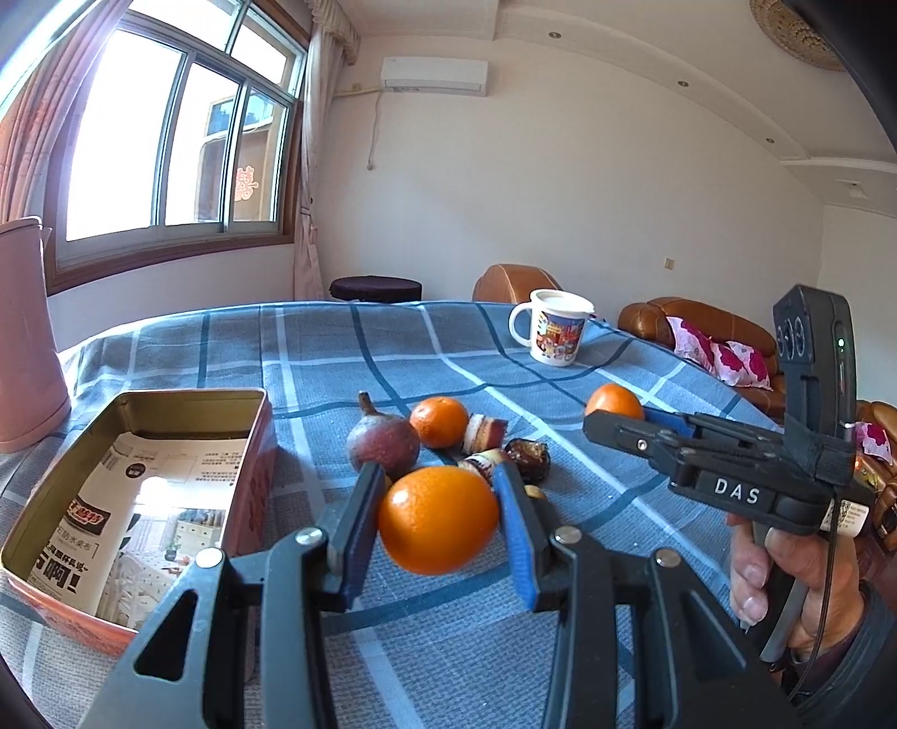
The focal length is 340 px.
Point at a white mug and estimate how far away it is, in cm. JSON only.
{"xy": [559, 314], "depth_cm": 45.2}
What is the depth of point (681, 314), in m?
2.12
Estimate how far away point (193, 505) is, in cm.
17.1
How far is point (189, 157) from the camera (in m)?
1.00
